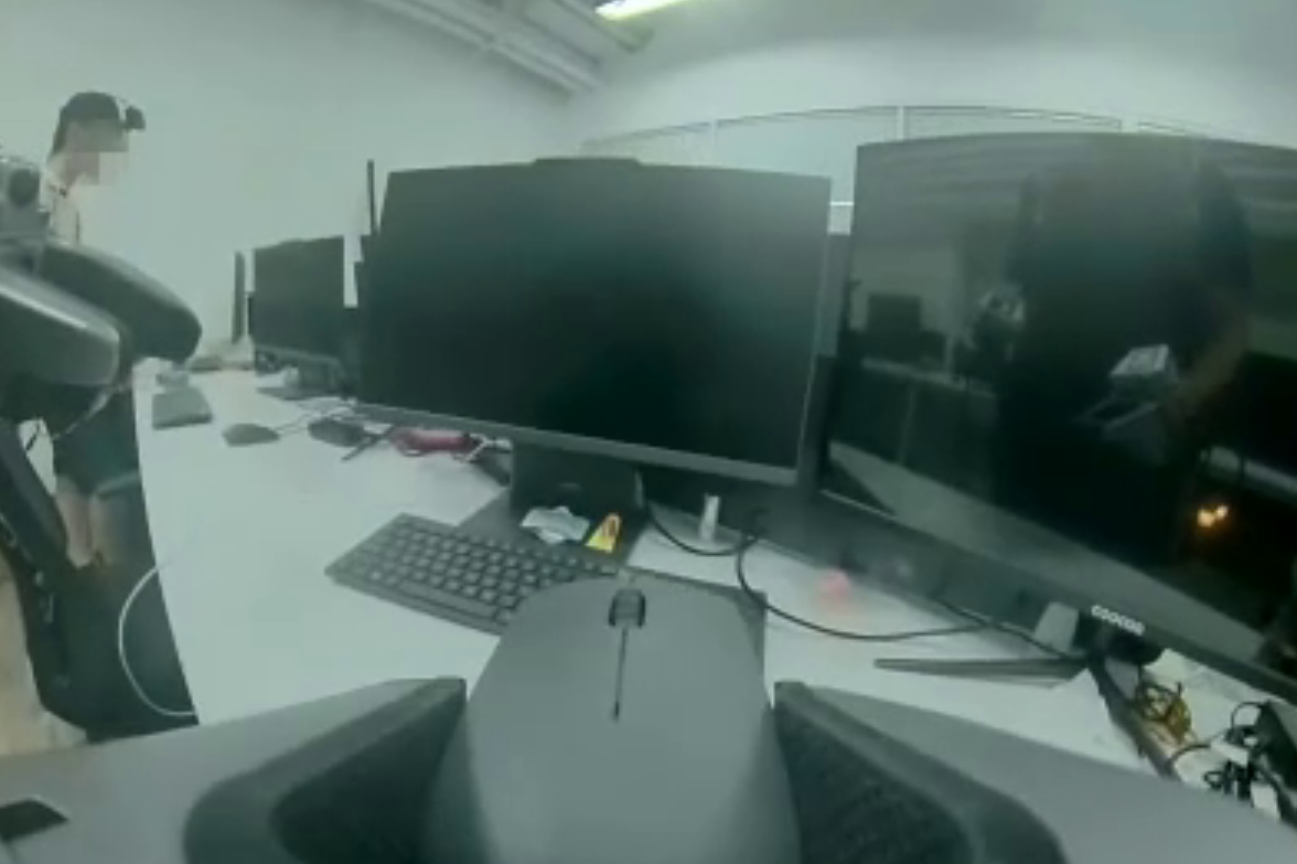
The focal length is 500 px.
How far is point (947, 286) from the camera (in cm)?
37.3
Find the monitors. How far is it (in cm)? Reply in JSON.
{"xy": [590, 316], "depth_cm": 53.1}
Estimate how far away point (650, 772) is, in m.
0.083
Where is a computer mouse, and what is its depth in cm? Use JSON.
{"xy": [610, 825], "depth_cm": 7.3}
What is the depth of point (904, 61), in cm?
221.5
